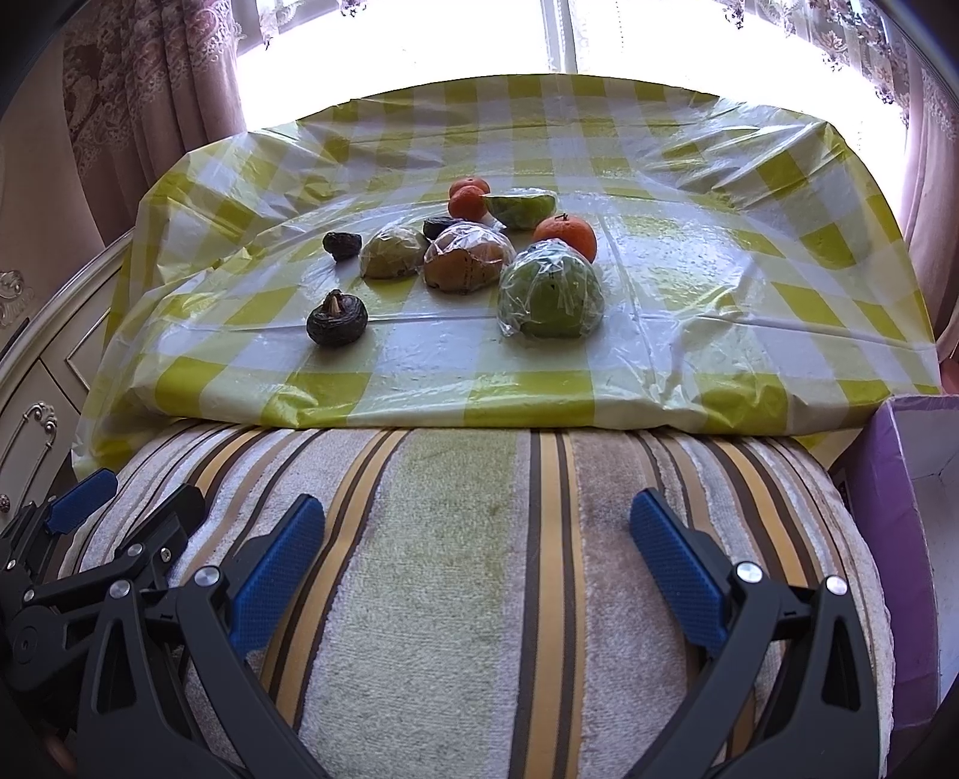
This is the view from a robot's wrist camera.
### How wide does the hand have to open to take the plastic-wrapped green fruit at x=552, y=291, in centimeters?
5.7cm

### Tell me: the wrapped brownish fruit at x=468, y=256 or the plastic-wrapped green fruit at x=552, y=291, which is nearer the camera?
the plastic-wrapped green fruit

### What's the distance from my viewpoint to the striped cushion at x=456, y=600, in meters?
0.096m

